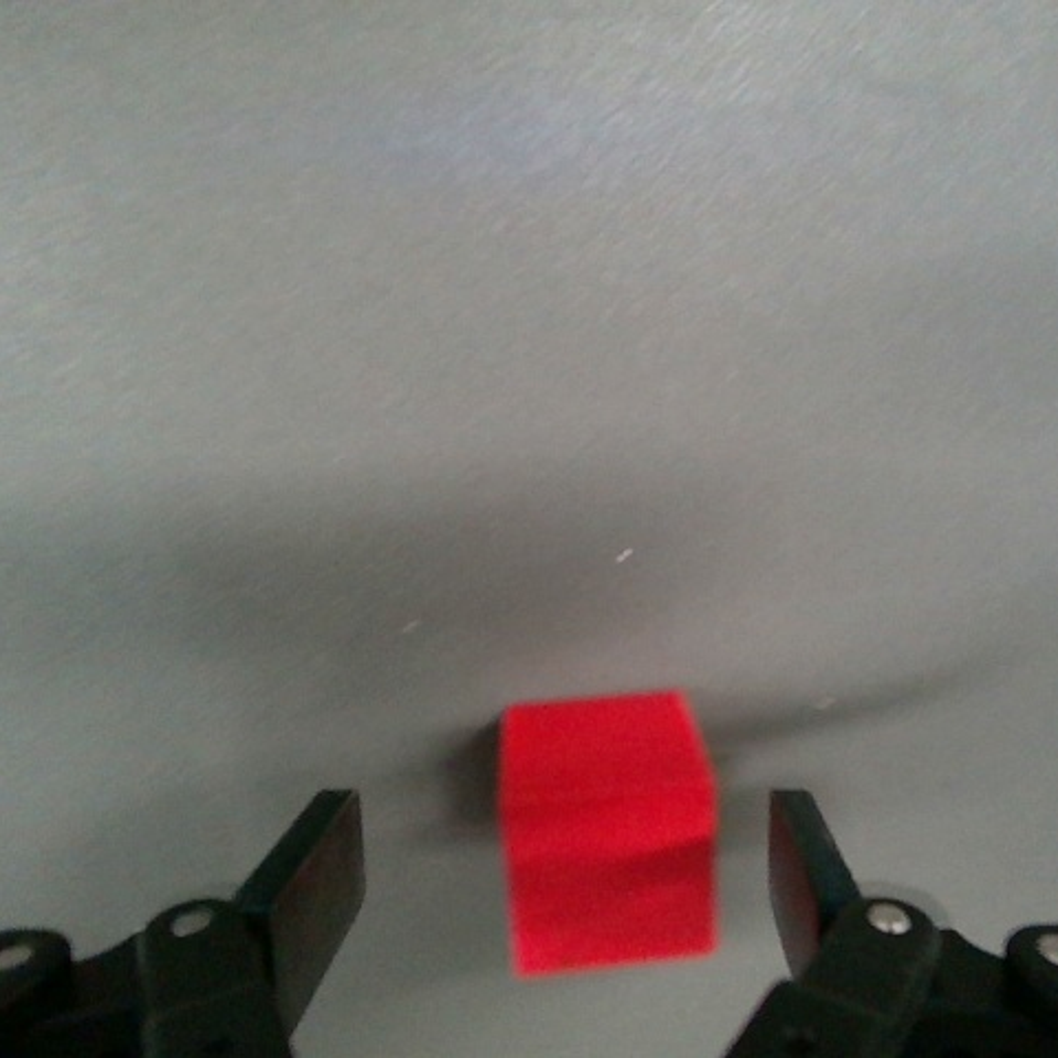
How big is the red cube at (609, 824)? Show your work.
Physical span ≈ 4.5 cm
Edge pixels: (597, 699), (623, 962)
Span in pixels = √((623 - 597)² + (962 - 699)²) = 264 px
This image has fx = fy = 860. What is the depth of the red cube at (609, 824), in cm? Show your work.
Distance = focal length · physical span / span in pixels = 860 · 4.5 / 264 = 14.7 cm
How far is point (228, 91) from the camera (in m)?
0.138
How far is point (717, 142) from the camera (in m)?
0.147
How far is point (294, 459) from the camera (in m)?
0.151
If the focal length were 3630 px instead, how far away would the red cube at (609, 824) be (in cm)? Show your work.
Distance = focal length · physical span / span in pixels = 3630 · 4.5 / 264 = 61.9 cm
